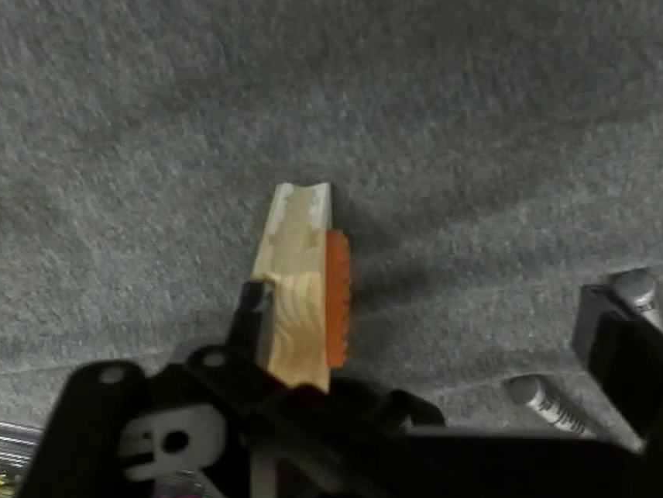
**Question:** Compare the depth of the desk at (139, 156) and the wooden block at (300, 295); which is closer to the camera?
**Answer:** It's the wooden block.

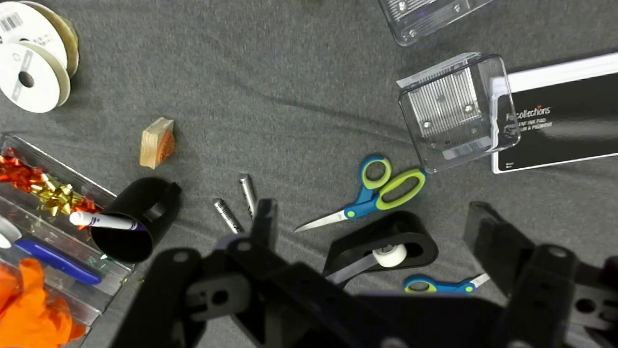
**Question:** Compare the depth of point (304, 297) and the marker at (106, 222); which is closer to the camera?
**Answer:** It's point (304, 297).

